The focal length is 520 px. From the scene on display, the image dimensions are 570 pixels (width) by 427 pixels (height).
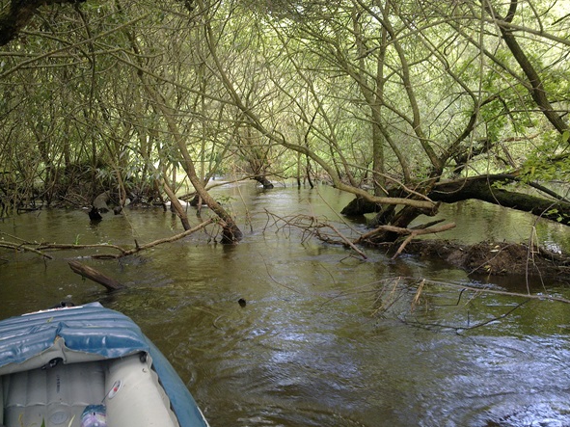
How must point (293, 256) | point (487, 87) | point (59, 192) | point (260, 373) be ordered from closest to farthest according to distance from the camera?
point (260, 373), point (487, 87), point (293, 256), point (59, 192)

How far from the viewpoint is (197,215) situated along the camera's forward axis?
46.1ft

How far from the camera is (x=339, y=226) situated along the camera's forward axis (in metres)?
11.8

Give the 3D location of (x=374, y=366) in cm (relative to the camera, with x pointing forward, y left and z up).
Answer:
(487, -84, -143)

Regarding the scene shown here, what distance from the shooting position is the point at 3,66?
6.73 meters

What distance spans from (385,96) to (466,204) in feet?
22.5

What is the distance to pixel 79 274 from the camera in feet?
23.4

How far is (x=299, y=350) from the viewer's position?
207 inches

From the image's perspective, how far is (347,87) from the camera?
1122 cm

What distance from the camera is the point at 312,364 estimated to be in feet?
16.2

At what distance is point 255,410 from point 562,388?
2.60m

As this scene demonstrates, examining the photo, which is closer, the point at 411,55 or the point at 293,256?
the point at 293,256

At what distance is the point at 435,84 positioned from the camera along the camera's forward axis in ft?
38.4

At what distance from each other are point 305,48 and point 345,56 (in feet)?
3.67

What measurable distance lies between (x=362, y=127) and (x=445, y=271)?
7563 millimetres

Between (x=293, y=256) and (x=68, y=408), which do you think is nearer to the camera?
(x=68, y=408)

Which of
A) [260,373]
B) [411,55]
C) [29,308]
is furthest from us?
[411,55]

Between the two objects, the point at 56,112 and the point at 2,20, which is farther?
the point at 56,112

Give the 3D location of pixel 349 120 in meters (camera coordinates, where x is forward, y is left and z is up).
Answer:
(13.79, -1.71, 2.47)

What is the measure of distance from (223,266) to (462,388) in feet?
15.9

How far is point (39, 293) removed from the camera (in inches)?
272

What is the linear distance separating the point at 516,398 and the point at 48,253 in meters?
8.05

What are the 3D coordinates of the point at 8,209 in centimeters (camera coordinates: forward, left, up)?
(1382, 735, 10)
